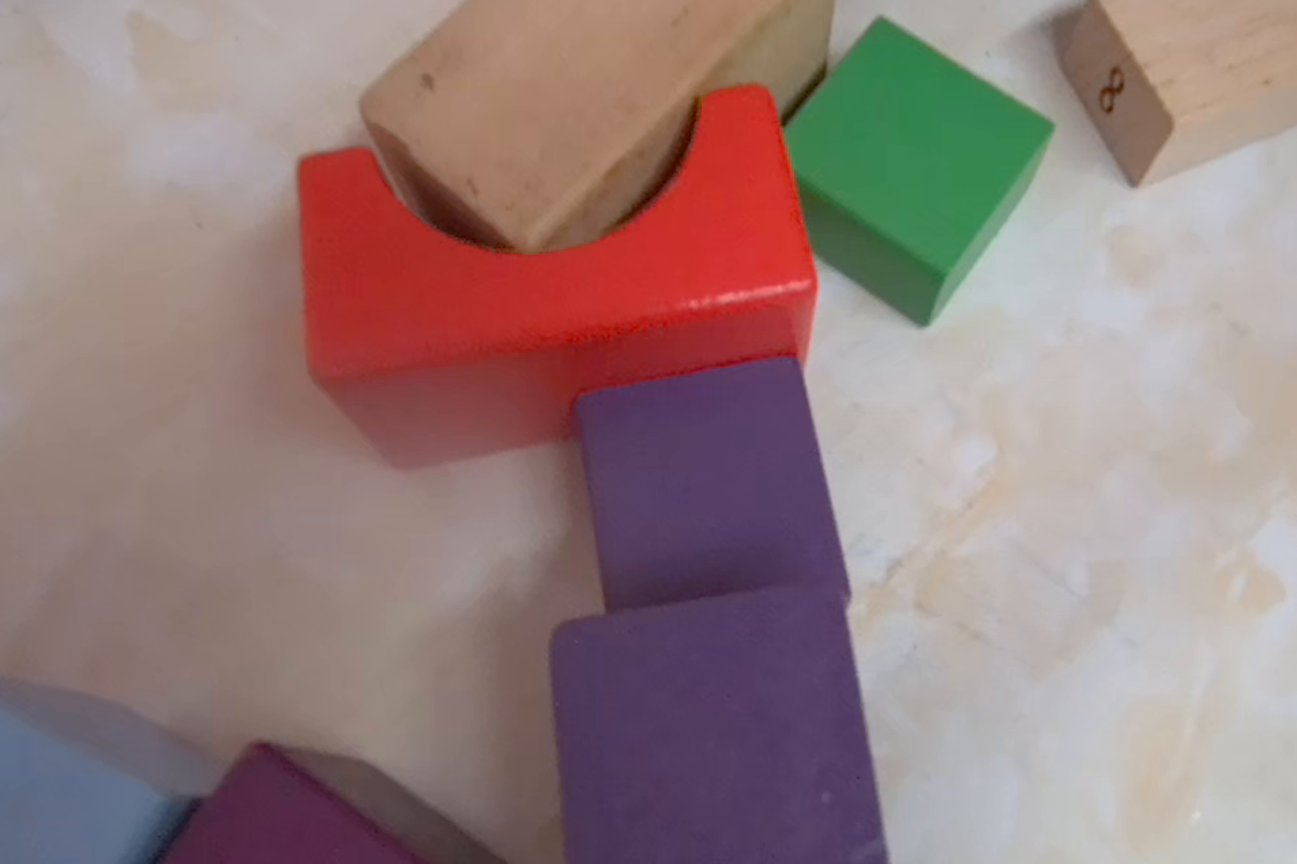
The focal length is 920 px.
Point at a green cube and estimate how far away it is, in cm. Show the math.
Location: (909, 147)
Endpoints: (805, 100), (996, 231)
Apparent size = sqrt((996 - 805)^2 + (231 - 100)^2) = 232 px
Physical size ≈ 3.2 cm
Distance = focal length * physical size / apparent size = 920 * 3.2 / 232 = 12.7 cm
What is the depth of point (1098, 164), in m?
0.14
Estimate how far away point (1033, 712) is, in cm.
12.0
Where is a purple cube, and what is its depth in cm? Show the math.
Location: (710, 494)
Endpoints: (594, 515), (824, 477)
Apparent size = sqrt((824 - 594)^2 + (515 - 477)^2) = 233 px
Physical size ≈ 2.8 cm
Distance = focal length * physical size / apparent size = 920 * 2.8 / 233 = 11.1 cm
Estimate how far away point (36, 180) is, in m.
0.14
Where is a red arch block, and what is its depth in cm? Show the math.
Location: (455, 340)
Endpoints: (306, 319), (806, 240)
Apparent size = sqrt((806 - 306)^2 + (319 - 240)^2) = 506 px
Physical size ≈ 5.7 cm
Distance = focal length * physical size / apparent size = 920 * 5.7 / 506 = 10.4 cm
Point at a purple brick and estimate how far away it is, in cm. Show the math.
Location: (718, 782)
Endpoints: (561, 792), (868, 745)
Apparent size = sqrt((868 - 561)^2 + (792 - 745)^2) = 311 px
Physical size ≈ 3.1 cm
Distance = focal length * physical size / apparent size = 920 * 3.1 / 311 = 9.2 cm
